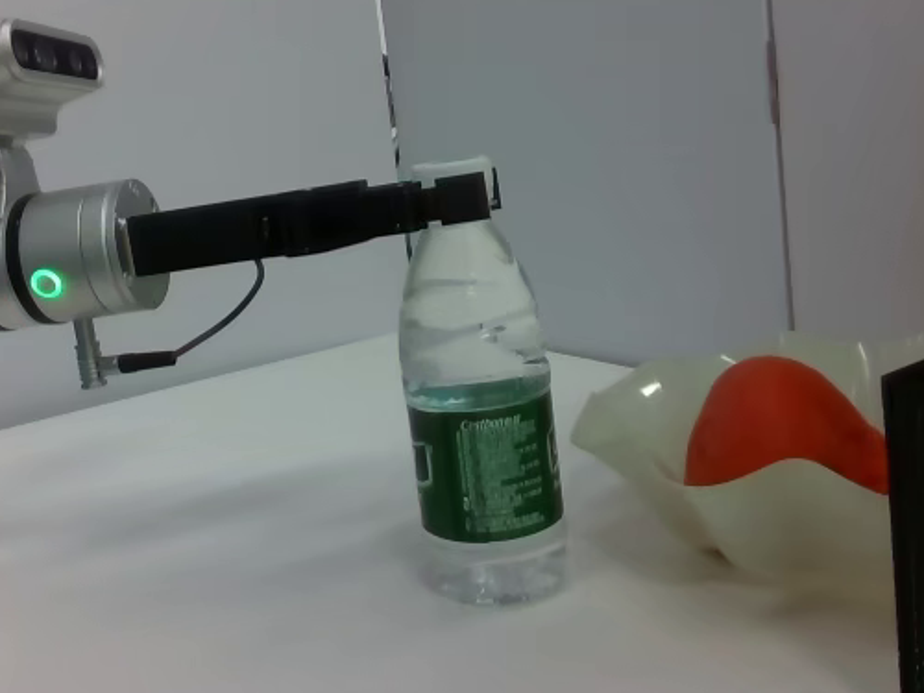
Whats the length of the bottle
Answer: Around 15.1 cm long.
Set the gripper width for the bottle: how wide is it?
Answer: I'd estimate 5.5 cm.
